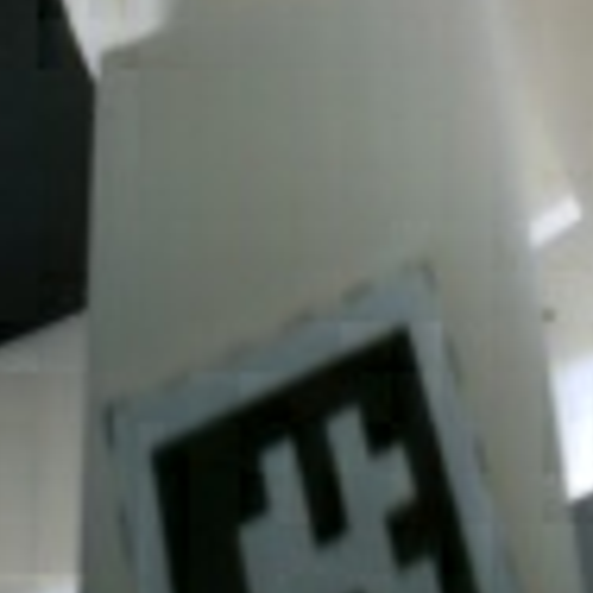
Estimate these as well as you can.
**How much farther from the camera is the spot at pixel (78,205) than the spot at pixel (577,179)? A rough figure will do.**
The spot at pixel (78,205) is 3cm farther back.

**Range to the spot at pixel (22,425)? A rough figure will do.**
Maybe 16cm.

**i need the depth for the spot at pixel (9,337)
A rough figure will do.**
Maybe 17cm.

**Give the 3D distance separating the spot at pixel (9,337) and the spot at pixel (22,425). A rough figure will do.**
1cm

